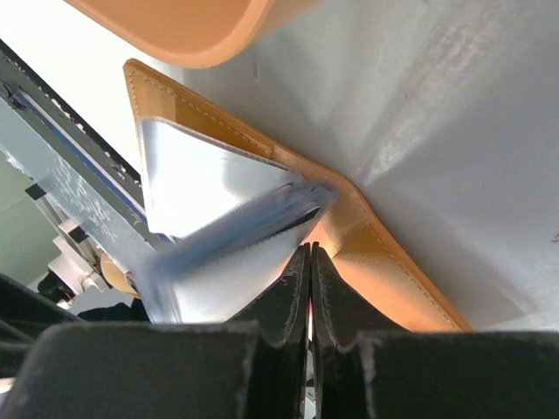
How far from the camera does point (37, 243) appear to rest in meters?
1.62

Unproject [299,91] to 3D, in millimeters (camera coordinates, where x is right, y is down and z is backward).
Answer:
(6, -36, -116)

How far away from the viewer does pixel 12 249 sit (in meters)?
1.58

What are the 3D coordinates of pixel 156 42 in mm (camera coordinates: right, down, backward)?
(-22, -31, -71)

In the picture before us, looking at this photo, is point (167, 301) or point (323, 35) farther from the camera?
point (167, 301)

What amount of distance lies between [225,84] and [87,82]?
0.14 metres

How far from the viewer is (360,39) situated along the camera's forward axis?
90 mm

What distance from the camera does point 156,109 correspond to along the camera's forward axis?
14.5cm

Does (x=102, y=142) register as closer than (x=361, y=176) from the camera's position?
No

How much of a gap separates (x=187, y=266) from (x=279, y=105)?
0.200ft

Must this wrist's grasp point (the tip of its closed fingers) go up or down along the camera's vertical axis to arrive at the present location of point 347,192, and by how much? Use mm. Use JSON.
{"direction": "up", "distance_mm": 23}

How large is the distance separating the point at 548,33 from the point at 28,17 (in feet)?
0.90

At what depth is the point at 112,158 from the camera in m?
0.31

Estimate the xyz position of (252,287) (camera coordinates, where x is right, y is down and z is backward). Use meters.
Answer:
(-0.010, 0.029, -0.142)

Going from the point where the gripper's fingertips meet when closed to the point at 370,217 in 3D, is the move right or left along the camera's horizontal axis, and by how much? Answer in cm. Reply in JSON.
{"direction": "right", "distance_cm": 1.8}

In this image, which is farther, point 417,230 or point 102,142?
point 102,142

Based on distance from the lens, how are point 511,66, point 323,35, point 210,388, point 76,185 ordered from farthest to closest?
point 76,185 → point 323,35 → point 511,66 → point 210,388

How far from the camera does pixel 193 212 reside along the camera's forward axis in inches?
6.51

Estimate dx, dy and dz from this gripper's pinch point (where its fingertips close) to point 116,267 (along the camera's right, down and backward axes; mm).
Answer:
(-356, 107, -683)

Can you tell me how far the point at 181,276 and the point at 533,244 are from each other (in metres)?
0.10

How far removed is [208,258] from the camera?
0.12 m

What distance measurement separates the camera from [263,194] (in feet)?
0.45

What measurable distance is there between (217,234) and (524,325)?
10.2 centimetres

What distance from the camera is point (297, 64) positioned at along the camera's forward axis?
0.359 feet

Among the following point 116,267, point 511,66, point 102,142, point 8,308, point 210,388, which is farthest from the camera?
point 116,267

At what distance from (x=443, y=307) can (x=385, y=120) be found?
0.07 metres

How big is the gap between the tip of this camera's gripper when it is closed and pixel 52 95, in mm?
271
